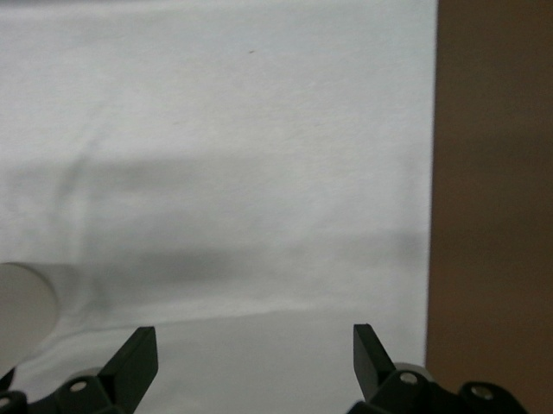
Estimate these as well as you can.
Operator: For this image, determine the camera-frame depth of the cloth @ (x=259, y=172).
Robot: It's roughly 12.3 inches from the lens.
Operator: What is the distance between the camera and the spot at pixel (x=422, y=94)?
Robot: Roughly 11.9 inches.
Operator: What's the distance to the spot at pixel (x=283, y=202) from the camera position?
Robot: Close to 12.5 inches.
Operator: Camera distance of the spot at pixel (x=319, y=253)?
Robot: Maybe 12.8 inches.
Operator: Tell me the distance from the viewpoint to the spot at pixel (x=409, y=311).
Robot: I'd say 13.4 inches.
